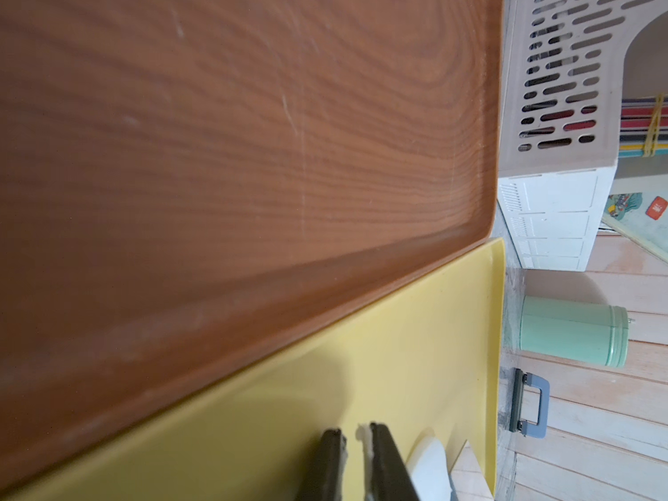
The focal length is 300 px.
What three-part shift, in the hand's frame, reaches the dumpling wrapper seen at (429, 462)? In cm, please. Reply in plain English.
Using the gripper's own axes, the move from the fingertips to the dumpling wrapper seen at (429, 462) is 4.1 centimetres to the right, 7.7 centimetres down and 4.1 centimetres forward.
